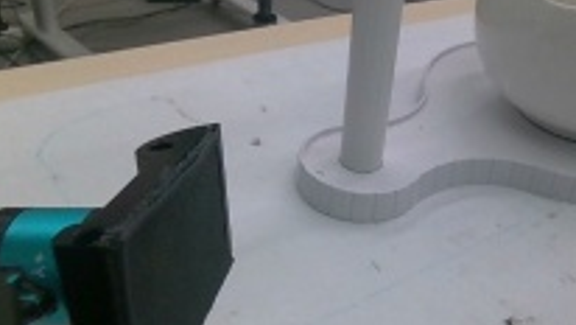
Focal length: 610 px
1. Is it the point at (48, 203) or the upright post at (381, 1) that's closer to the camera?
The upright post at (381, 1)
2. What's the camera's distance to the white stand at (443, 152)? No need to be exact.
0.29 m
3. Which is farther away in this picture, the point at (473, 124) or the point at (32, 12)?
The point at (32, 12)
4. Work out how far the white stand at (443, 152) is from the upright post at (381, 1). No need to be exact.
0.09 m
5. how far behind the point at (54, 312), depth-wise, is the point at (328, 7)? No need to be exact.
1.98 m
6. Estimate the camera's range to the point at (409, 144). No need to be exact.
0.29 m
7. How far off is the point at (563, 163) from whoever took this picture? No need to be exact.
0.28 m
